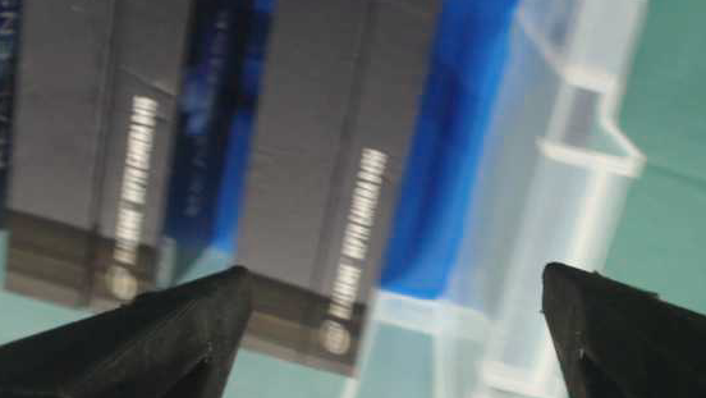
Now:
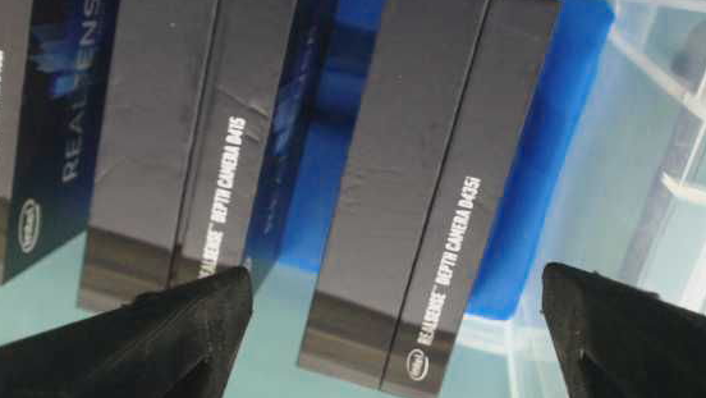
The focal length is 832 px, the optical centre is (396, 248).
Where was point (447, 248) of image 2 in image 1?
[351, 220]
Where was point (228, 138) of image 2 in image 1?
[134, 118]
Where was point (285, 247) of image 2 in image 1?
[218, 233]
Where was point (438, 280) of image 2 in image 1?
[347, 253]
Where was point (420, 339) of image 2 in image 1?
[335, 312]
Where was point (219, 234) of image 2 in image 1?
[137, 214]
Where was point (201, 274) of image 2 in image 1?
[119, 254]
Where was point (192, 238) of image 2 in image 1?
[107, 218]
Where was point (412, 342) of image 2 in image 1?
[328, 315]
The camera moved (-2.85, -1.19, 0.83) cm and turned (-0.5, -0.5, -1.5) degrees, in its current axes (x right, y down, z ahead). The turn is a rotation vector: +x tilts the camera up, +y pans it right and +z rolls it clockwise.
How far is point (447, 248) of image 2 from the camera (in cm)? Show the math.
Match in image 1: (351, 220)
Lens distortion: small
With the camera's turn undone = (351, 220) rotated by (0.5, 0.5, 1.5) degrees = (359, 212)
Parallax in x = 359 - 447 = -88 px
Pixels from centre = 359 - 396 = -37 px
Depth = (focal length * move right - pixels from centre * move ahead) / parallax = (832 * (-2.85) - (-37) * 0.83) / (-88) = (-2371.2 - (-30.71)) / (-88) = -2340.49 / (-88) = 26.6 cm
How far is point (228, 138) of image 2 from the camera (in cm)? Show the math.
Match in image 1: (134, 118)
Lens distortion: small
With the camera's turn undone = (134, 118) rotated by (0.5, 0.5, 1.5) degrees = (145, 104)
Parallax in x = 145 - 228 = -83 px
Pixels from centre = 145 - 396 = -251 px
Depth = (focal length * move right - pixels from centre * move ahead) / parallax = (832 * (-2.85) - (-251) * 0.83) / (-83) = (-2371.2 - (-208.33)) / (-83) = -2162.87 / (-83) = 26.1 cm
